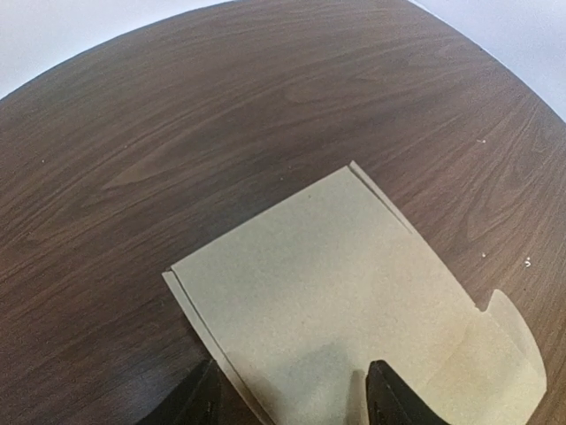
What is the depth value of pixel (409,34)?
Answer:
About 38 centimeters.
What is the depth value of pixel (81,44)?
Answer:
About 28 centimeters.
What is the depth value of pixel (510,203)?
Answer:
About 24 centimeters.
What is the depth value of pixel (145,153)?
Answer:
About 21 centimeters.
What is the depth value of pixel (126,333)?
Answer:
About 15 centimeters.
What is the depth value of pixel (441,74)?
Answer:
About 33 centimeters.
